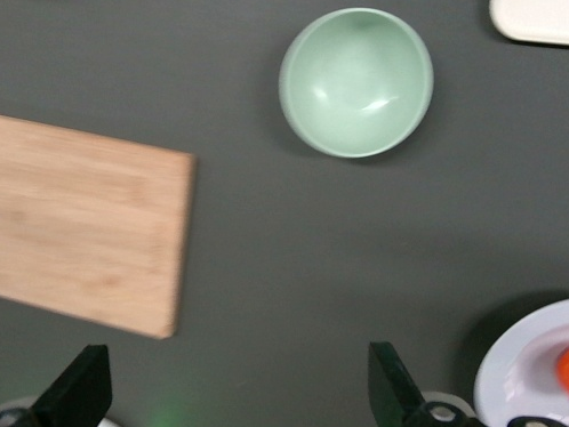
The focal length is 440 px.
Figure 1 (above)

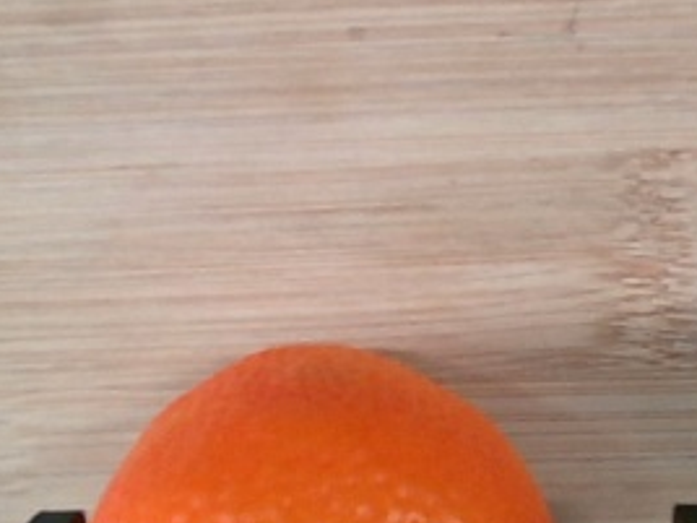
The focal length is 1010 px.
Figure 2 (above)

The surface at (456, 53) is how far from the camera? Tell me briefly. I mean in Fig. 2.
Maybe 6.5 in.
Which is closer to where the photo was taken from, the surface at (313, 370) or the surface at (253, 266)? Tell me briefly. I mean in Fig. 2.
That would be the surface at (313, 370).
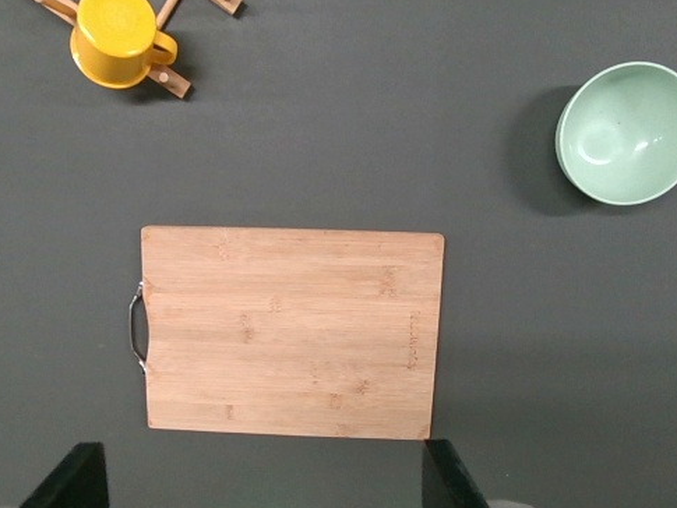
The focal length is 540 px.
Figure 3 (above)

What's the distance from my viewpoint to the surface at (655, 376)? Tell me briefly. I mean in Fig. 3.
Its depth is about 25.0 in.
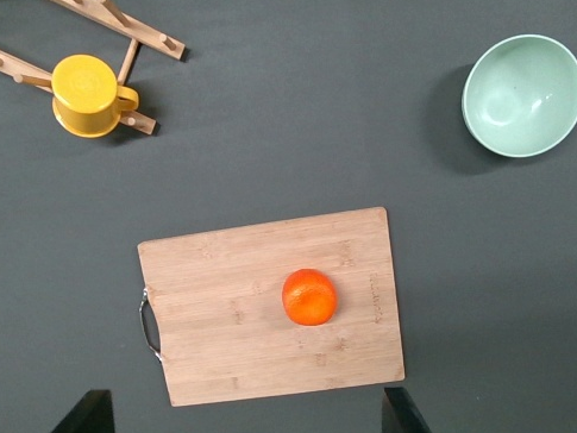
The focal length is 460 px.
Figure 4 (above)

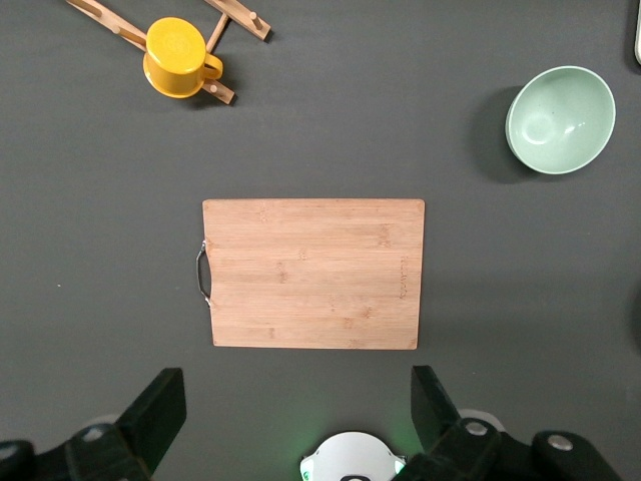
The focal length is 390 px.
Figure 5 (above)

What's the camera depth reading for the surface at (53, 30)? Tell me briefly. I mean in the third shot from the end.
The depth is 22.1 in.
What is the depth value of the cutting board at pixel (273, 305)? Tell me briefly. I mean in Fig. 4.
Around 24.3 in.
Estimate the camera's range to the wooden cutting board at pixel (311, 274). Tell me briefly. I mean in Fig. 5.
The depth is 23.7 in.
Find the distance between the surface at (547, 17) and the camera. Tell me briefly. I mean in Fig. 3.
Somewhere near 22.7 in.
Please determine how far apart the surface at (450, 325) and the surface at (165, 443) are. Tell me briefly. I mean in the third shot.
~14.4 in
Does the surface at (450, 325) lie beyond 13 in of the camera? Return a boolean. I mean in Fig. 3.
true
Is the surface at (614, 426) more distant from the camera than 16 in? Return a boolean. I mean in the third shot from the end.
true
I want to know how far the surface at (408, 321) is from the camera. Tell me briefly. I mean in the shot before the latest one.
The depth is 24.5 in.
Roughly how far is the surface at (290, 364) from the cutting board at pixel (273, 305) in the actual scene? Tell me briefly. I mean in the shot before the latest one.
About 3.5 in, straight-line.
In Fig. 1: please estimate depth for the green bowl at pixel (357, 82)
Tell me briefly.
I'd estimate 17.8 in.
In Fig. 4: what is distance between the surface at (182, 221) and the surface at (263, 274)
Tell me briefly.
About 5.1 in.
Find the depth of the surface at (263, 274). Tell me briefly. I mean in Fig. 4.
24.1 in from the camera.
